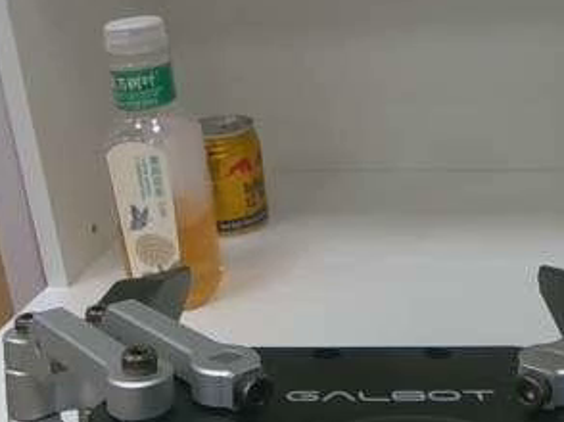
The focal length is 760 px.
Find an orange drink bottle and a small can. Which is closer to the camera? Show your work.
Orange drink bottle: pixel (150, 165), depth ≈ 49.6 cm
Small can: pixel (231, 173), depth ≈ 61.6 cm
Depths: 49.6 < 61.6
Answer: orange drink bottle
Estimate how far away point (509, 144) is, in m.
0.710
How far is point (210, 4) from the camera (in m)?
0.734
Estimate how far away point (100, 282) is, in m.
0.575
